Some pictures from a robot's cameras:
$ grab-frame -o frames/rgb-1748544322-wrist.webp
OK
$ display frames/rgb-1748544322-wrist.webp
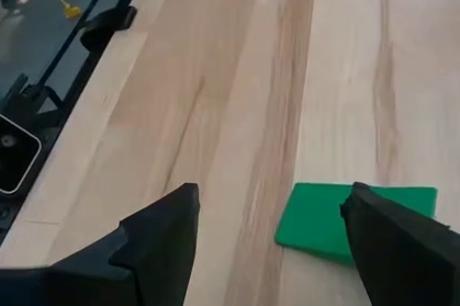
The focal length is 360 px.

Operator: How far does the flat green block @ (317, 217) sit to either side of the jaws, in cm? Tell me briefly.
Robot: About 2.1 centimetres right.
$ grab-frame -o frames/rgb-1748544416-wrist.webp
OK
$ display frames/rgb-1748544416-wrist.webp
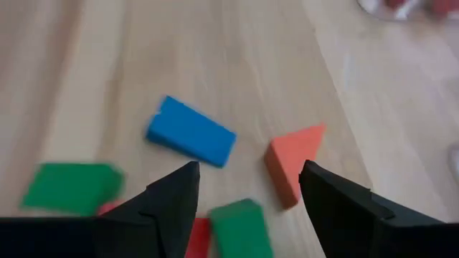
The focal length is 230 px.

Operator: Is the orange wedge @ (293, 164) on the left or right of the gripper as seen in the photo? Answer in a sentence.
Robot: Pretty sure it's right.
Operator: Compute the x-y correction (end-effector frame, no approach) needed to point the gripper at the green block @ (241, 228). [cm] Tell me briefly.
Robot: Roughly 0.5 centimetres left and 3.7 centimetres down.
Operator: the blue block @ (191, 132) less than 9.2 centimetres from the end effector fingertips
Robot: Yes.
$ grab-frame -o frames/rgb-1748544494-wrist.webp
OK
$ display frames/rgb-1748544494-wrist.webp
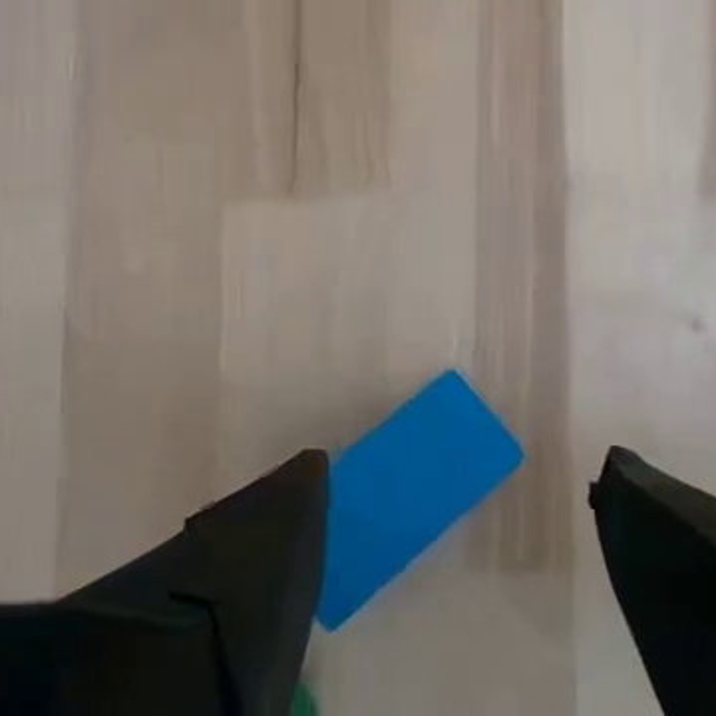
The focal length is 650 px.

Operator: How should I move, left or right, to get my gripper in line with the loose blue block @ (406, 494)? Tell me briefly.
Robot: Should be left.
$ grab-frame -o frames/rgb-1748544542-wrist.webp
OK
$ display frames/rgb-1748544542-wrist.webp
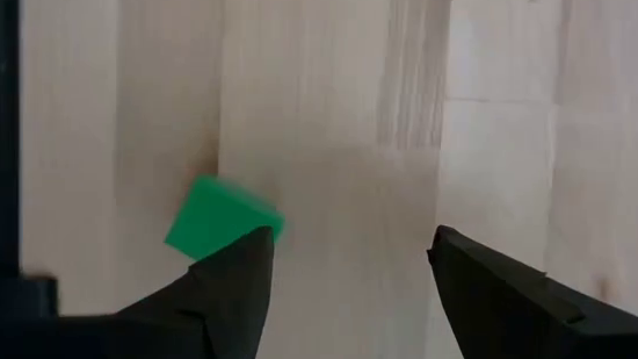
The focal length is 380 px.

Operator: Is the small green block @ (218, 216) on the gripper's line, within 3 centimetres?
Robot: No.
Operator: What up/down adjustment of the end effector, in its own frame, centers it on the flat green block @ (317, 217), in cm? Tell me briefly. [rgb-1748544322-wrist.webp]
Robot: Around 2.9 centimetres down, I think.
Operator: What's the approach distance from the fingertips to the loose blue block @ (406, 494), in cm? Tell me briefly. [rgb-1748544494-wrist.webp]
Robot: Around 3.7 centimetres to go.
